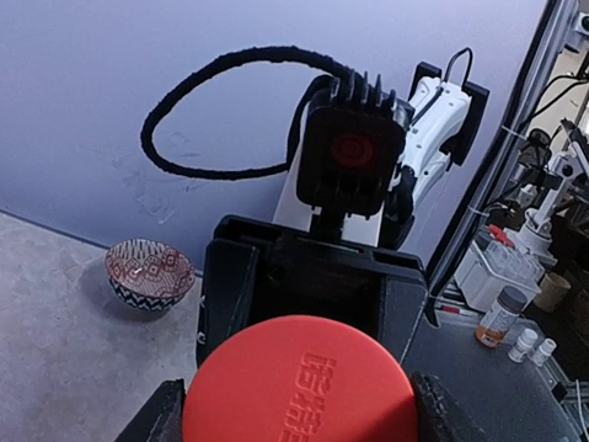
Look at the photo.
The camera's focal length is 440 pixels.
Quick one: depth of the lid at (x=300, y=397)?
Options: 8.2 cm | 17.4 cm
8.2 cm

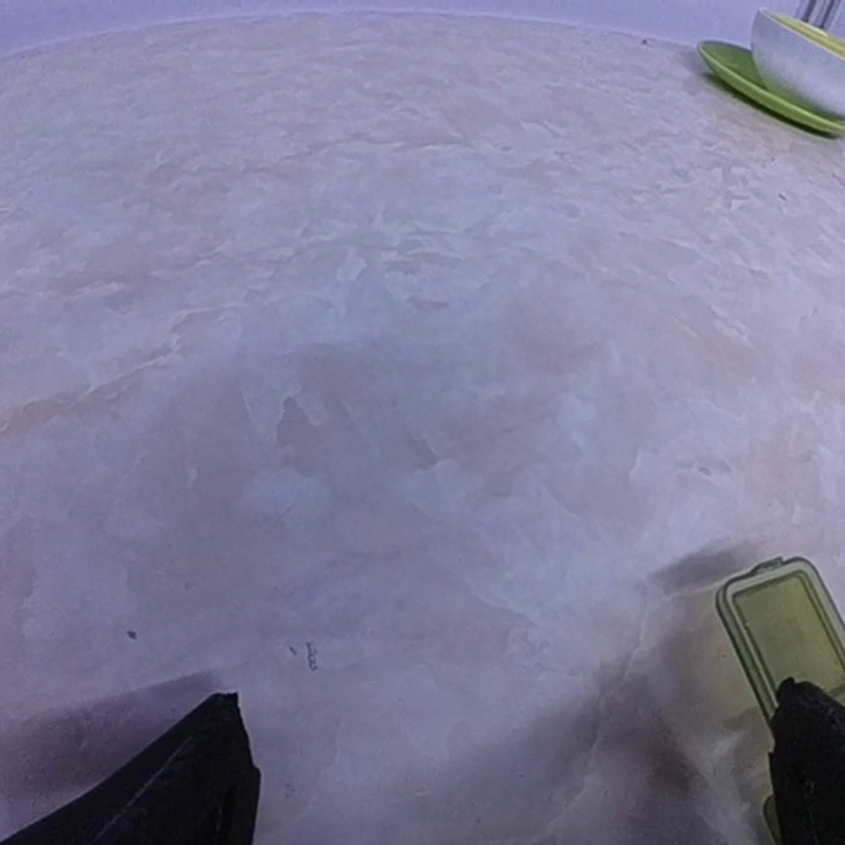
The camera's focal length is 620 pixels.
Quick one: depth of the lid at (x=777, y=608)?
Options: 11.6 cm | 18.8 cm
11.6 cm

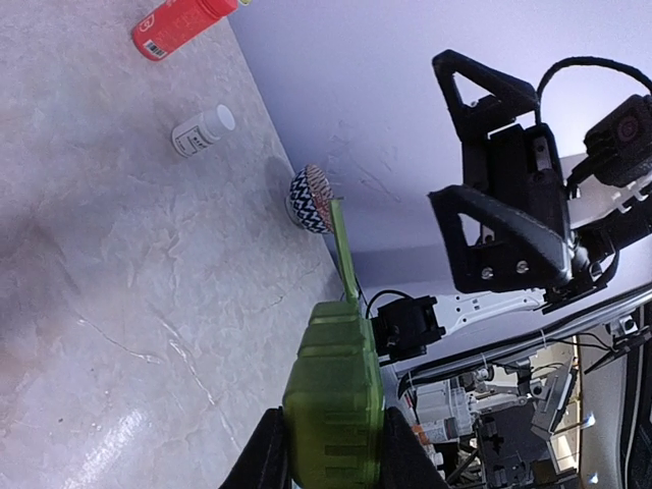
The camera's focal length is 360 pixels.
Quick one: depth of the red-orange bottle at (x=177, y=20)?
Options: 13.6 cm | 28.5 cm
28.5 cm

